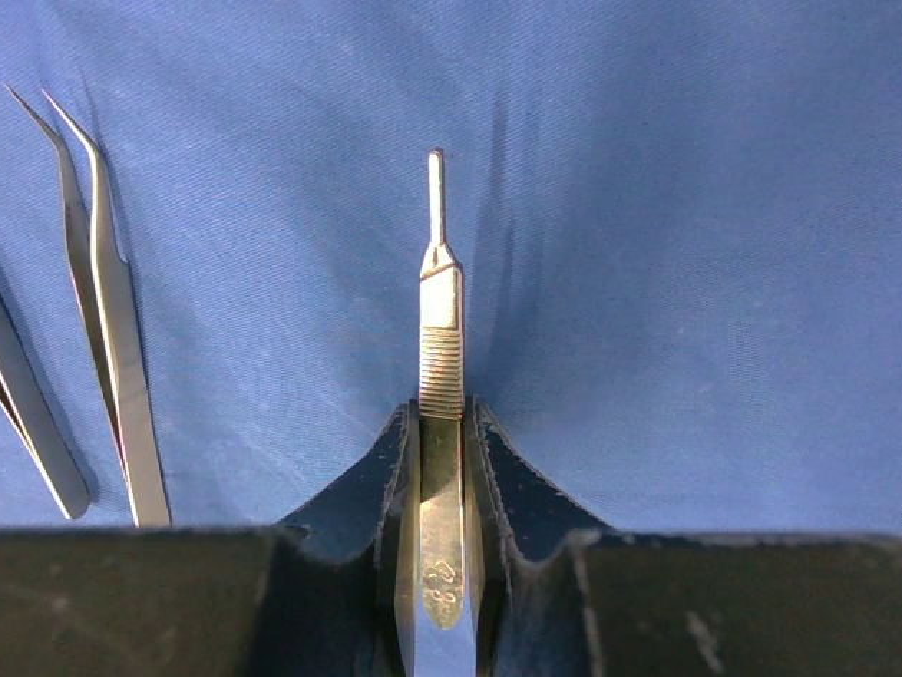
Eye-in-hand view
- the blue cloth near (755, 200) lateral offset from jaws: Right: 6.3 centimeters
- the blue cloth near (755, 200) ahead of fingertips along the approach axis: 2.0 centimeters
